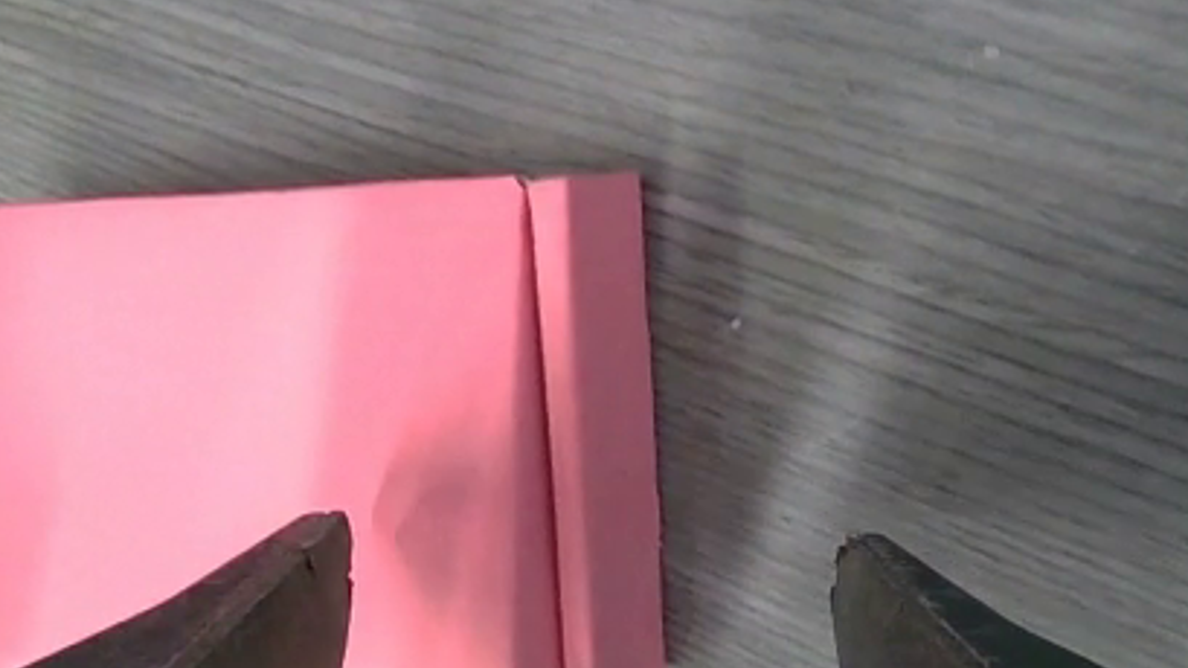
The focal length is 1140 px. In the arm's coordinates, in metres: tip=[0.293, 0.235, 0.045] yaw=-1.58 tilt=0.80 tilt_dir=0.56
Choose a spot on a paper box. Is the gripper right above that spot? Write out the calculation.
Paper box: pixel (413, 355)
Going straight down, the gripper lands at: (618, 530)
Gap right in the image ~ -0.025 m
Gap up in the image ~ 0.024 m
Image right, in the arm's axes = (cos(yaw), sin(yaw)) = (cos(-1.58), sin(-1.58)) = (-0.009, -1.000)
Image up, in the arm's axes = (-sin(yaw), cos(yaw)) = (1.000, -0.009)
Move = gap right * image right + gap up * image up = -0.025 * (-0.009, -1.000) + 0.024 * (1.000, -0.009) = (0.024, 0.025) m
Goal = tip + move = (0.293, 0.235) + (0.024, 0.025) = (0.317, 0.260) m
Length of the move = sqrt(0.024**2 + 0.025**2) = 0.035 m
Lined up (within 0.02 m)? 0.035 >= 0.02, so no
